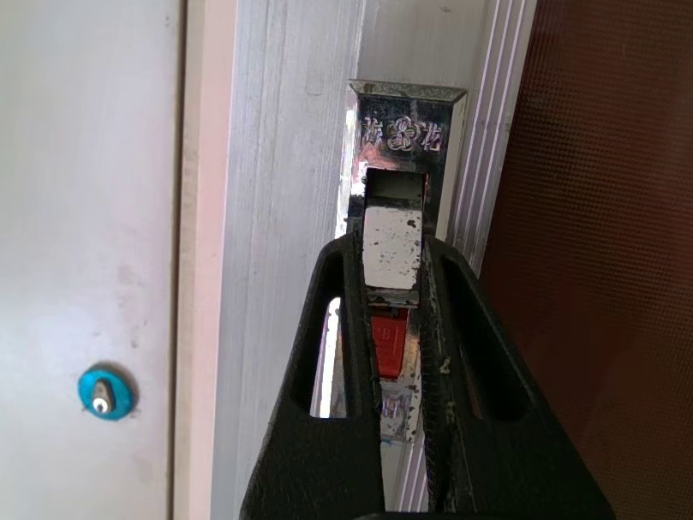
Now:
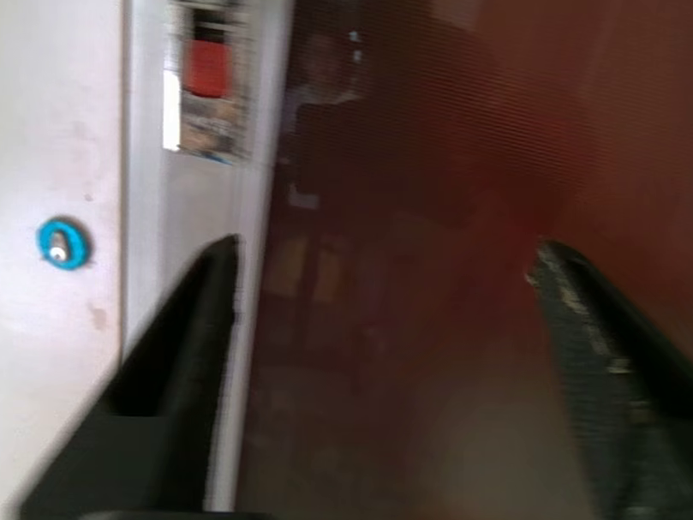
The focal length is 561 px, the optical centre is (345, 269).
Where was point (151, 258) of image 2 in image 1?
[205, 412]
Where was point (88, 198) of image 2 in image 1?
[134, 344]
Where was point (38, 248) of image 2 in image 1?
[79, 397]
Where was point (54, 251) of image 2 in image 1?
[96, 401]
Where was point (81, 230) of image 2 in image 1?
[126, 379]
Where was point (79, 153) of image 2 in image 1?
[125, 298]
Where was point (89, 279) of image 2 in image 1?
[134, 429]
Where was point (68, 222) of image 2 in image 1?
[112, 370]
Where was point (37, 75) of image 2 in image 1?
[81, 219]
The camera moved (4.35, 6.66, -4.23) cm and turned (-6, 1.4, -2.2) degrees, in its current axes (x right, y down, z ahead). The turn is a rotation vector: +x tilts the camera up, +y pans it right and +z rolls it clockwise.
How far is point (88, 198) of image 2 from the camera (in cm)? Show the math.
Match in image 1: (134, 344)
Lens distortion: small
With the camera's turn undone = (134, 344) rotated by (6, -1.4, 2.2) degrees = (118, 277)
Parallax in y = 277 - 198 = 79 px
Pixels from centre = 277 - 269 = 8 px
Depth = (focal length * move down - pixels from centre * move ahead) / parallax = (561 * 6.66 - 8 * (-4.23)) / 79 = (3736.26 - (-33.84)) / 79 = 3770.1 / 79 = 47.7 cm
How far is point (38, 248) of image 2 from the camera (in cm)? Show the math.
Match in image 1: (79, 397)
Lens distortion: small
With the camera's turn undone = (79, 397) rotated by (6, -1.4, 2.2) degrees = (63, 327)
Parallax in y = 327 - 248 = 79 px
Pixels from centre = 327 - 269 = 58 px
Depth = (focal length * move down - pixels from centre * move ahead) / parallax = (561 * 6.66 - 58 * (-4.23)) / 79 = (3736.26 - (-245.34)) / 79 = 3981.6 / 79 = 50.4 cm
